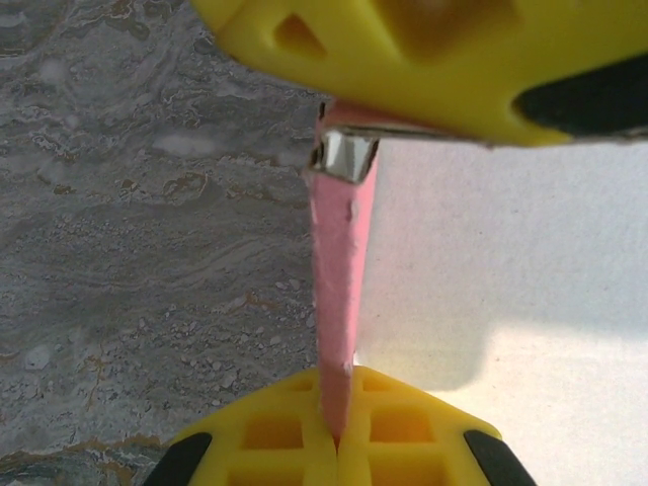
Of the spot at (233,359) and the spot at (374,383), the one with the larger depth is the spot at (233,359).
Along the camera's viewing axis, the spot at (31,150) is 21.0 cm out.
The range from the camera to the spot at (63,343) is 16.4 cm.
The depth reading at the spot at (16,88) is 23.1 cm.
